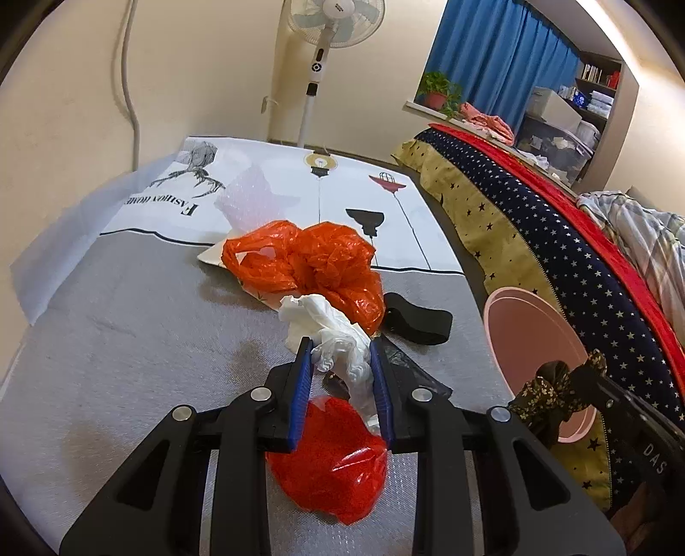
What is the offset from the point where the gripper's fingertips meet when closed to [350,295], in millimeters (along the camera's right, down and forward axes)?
(7, -22, 74)

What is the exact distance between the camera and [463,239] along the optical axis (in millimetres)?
640

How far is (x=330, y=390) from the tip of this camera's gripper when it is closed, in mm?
64

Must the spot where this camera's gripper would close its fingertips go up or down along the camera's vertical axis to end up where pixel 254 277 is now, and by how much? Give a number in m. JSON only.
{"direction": "up", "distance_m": 0.036}

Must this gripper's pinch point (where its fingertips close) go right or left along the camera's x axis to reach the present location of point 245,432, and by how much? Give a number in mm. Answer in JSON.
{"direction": "left", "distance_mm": 26}

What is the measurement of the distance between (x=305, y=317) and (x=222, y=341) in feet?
0.322

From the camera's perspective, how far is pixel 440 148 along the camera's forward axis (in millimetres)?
819

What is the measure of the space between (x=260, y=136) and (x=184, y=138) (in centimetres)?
84.8

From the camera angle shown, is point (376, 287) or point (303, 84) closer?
point (376, 287)

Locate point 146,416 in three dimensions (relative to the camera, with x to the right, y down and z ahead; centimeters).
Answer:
(-12.9, 9.0, 11.9)

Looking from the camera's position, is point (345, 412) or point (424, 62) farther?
point (424, 62)

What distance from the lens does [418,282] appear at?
285 mm

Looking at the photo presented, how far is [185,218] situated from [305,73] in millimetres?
1330

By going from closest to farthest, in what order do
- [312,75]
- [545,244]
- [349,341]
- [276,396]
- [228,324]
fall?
[276,396] → [349,341] → [228,324] → [545,244] → [312,75]

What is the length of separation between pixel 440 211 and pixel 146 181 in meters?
0.788

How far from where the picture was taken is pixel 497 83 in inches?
59.30

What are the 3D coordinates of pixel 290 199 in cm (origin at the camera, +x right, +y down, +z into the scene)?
(-7.3, -11.2, 35.5)

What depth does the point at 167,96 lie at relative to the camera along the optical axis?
283mm

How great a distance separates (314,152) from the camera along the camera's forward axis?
0.473 m

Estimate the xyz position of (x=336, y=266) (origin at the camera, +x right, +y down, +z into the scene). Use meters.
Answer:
(-0.004, -0.010, 0.193)

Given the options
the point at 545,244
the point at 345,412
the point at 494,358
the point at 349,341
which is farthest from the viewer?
the point at 545,244

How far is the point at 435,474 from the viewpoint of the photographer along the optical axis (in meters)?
0.044

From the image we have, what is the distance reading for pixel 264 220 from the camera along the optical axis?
216 millimetres

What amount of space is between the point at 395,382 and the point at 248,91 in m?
1.022

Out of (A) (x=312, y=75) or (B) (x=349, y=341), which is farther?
(A) (x=312, y=75)

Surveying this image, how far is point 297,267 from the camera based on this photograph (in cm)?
20.4

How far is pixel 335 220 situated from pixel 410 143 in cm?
93.2
